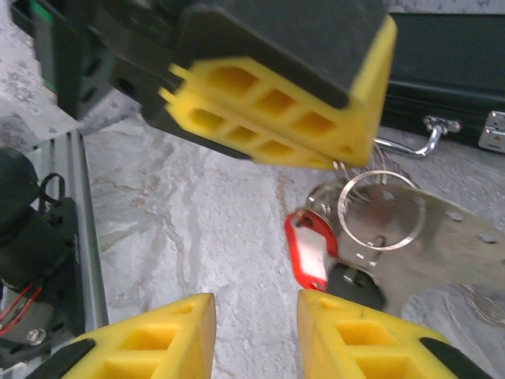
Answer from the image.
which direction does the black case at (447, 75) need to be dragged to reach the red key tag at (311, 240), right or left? Left
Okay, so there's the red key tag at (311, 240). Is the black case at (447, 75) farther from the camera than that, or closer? Farther
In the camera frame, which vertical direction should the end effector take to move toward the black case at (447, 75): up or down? Up
